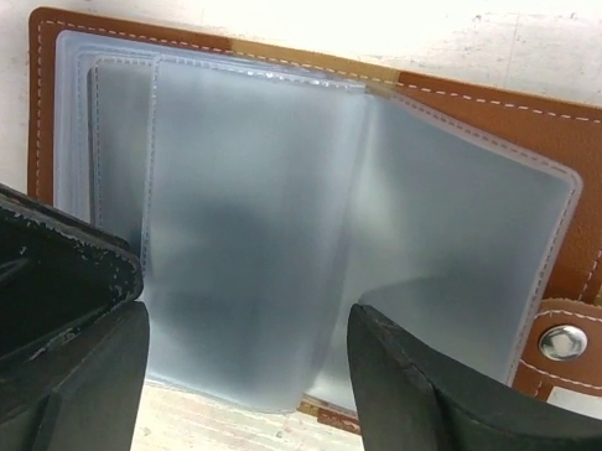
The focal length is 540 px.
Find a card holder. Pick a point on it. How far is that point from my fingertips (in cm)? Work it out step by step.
Where the fingertips would meet: pixel (246, 314), depth ≈ 14.9 cm
Card holder: pixel (302, 198), depth ≈ 13.6 cm
Ahead = object depth - fingertip depth = 13.6 - 14.9 = -1.3 cm
Right of the fingertips ≈ 1.5 cm
Down from the fingertips ≈ -3.1 cm
Distance = sqrt(ahead^2 + right^2 + down^2) = sqrt((-1.3)^2 + 1.5^2 + (-3.1)^2) = 3.7 cm
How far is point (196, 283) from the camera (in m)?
0.150
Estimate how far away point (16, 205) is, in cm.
11.2
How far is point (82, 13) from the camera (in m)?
0.149
